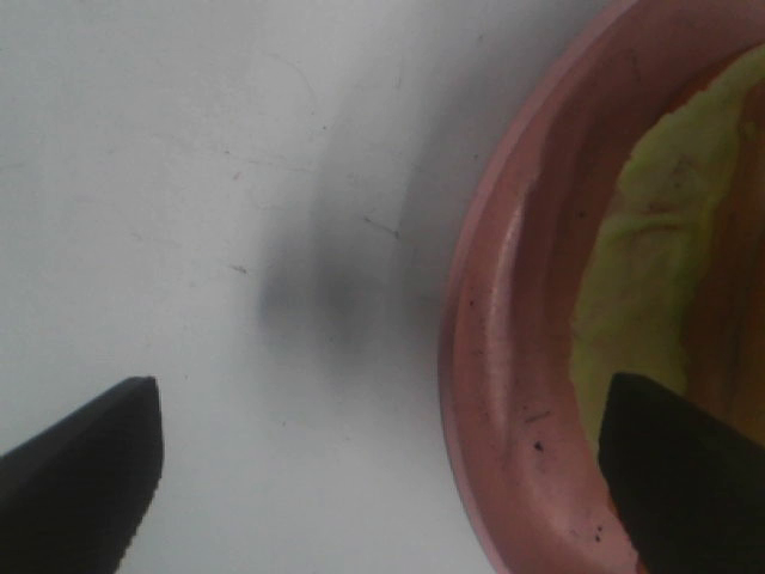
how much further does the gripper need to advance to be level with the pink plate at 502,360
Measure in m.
Approx. 0.041 m.
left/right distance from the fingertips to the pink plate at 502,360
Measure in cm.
Something like 3.4 cm to the right.
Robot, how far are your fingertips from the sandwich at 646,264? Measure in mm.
About 75 mm.
